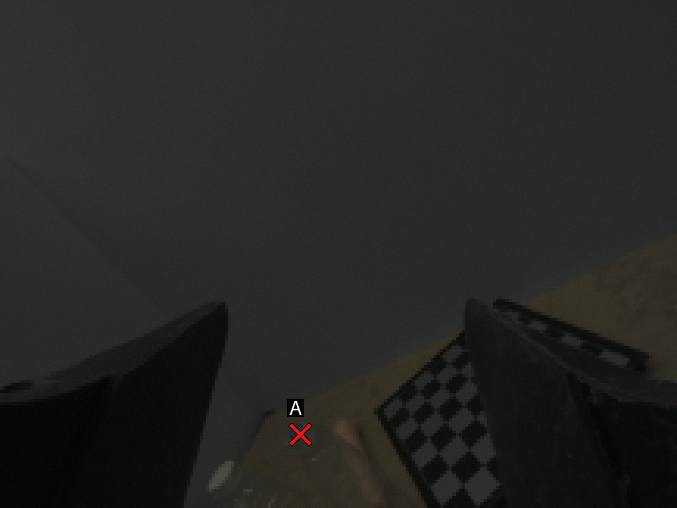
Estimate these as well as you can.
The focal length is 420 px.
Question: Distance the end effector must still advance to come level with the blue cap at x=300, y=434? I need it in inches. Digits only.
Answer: 2.6

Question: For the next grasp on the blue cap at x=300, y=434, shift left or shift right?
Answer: left

